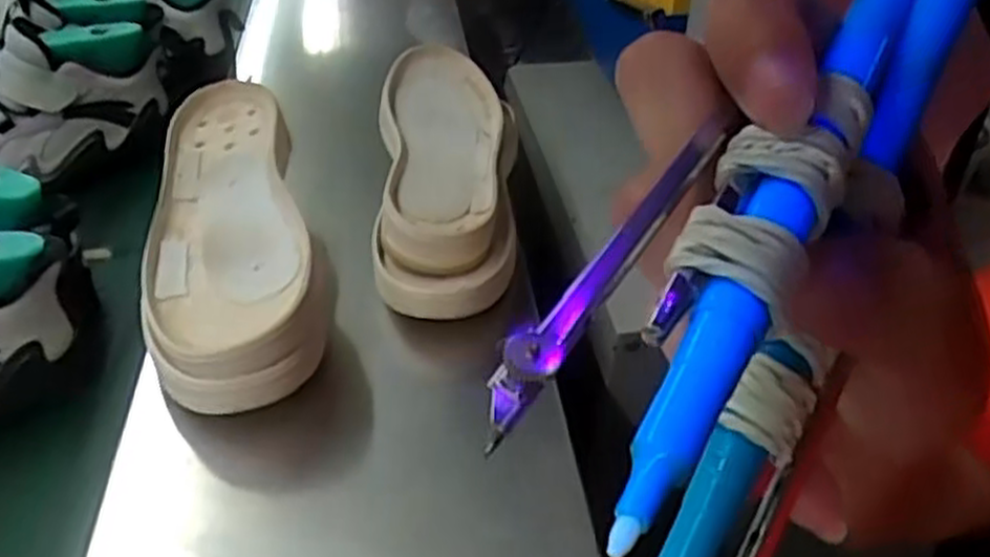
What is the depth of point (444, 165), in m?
0.551
